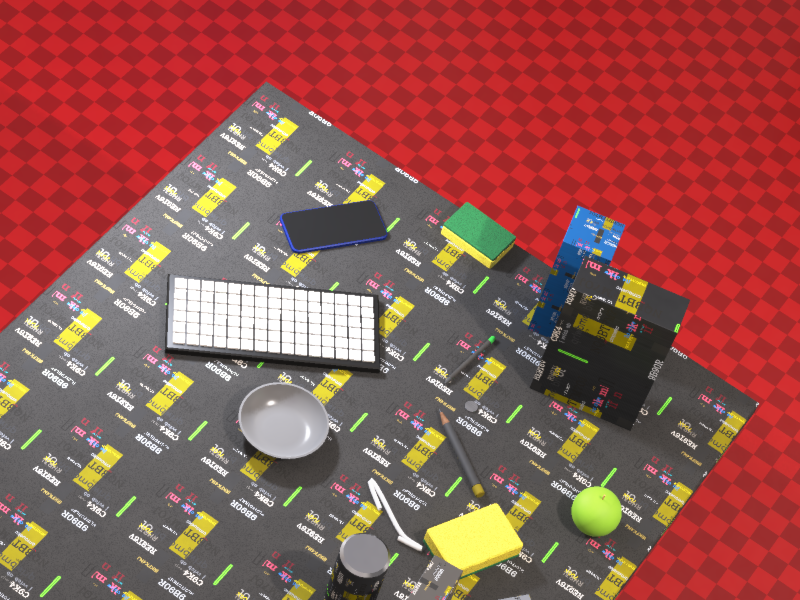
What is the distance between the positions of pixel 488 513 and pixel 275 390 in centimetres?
33.8

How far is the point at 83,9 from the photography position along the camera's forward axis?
4.957 meters

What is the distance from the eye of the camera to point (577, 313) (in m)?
3.468

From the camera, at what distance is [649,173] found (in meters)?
4.993

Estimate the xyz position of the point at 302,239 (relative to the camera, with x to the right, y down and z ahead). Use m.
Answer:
(-0.140, -0.087, 3.690)

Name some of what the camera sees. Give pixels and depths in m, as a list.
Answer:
- keyboard [272, 324]: 3.577 m

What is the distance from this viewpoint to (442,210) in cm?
378.6

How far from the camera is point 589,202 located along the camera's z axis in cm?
491.7

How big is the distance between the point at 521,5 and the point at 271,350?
5.998 ft

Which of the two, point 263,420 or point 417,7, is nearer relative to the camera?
point 263,420

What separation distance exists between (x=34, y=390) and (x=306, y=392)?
36.9 centimetres

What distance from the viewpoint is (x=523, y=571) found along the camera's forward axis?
135.25 inches

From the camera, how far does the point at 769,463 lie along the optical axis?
15.182 feet

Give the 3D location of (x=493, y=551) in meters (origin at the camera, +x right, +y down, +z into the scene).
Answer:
(0.124, 0.335, 3.410)

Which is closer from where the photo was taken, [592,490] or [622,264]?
[592,490]

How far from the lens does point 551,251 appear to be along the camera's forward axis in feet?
15.829

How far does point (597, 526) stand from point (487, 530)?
150 millimetres

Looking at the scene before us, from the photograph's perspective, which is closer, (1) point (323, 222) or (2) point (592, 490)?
(2) point (592, 490)
